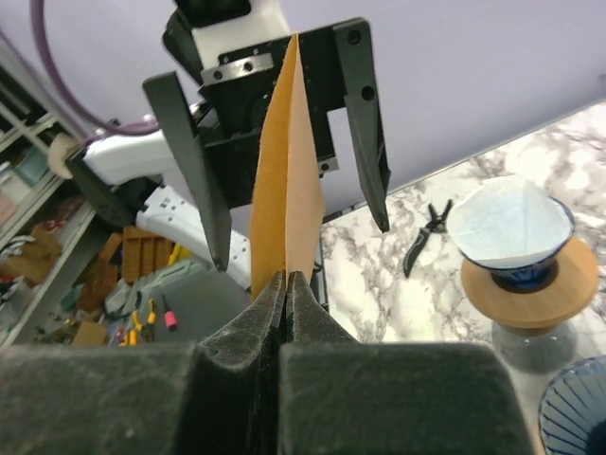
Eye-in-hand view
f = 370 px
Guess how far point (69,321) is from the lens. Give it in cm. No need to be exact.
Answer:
214 centimeters.
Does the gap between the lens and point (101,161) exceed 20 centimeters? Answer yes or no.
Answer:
Yes.
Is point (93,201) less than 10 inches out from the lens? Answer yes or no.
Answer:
No.
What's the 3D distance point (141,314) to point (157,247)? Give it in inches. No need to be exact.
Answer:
51 inches.
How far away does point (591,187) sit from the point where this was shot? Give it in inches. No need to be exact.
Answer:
22 inches.
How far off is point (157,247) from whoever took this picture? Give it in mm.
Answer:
2128 millimeters.
